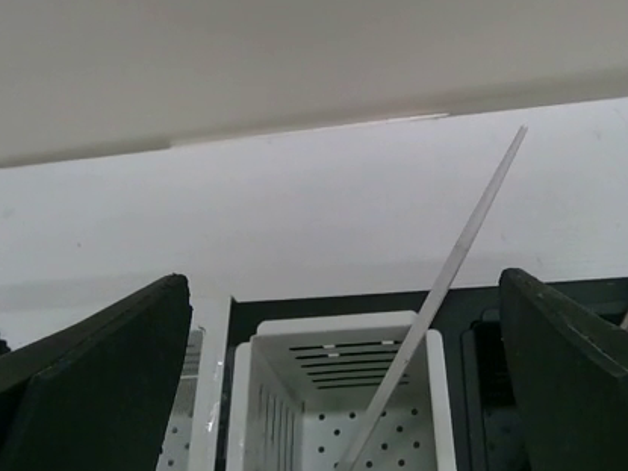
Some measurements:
[request] Work out how far pixel (318, 436) is from pixel (534, 383).
1. 23 cm 2. 6 cm 3. 12 cm
[reply] 1
[request] Work out how far pixel (484, 446) is from pixel (525, 118).
1. 30 cm 2. 18 cm 3. 11 cm
[reply] 1
[request] Work out how far pixel (205, 265) is from pixel (300, 467).
1. 16 cm 2. 26 cm
[reply] 1
